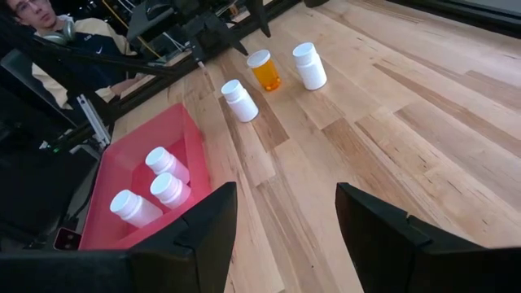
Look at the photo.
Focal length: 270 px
What is the separation between the fingertips and the white bottle at x=308, y=61? around 0.352 metres
Figure out whether the white-capped bottle at x=164, y=163 lies left or right of the hand. left
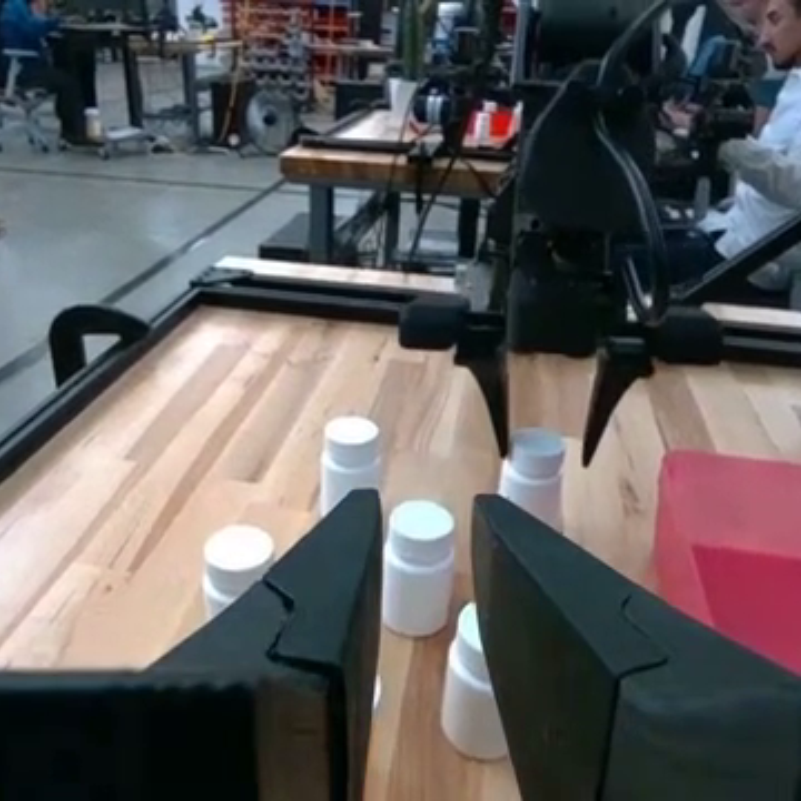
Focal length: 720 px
What is the separation between the fingertips and the white bottle at x=417, y=590? around 0.297 metres
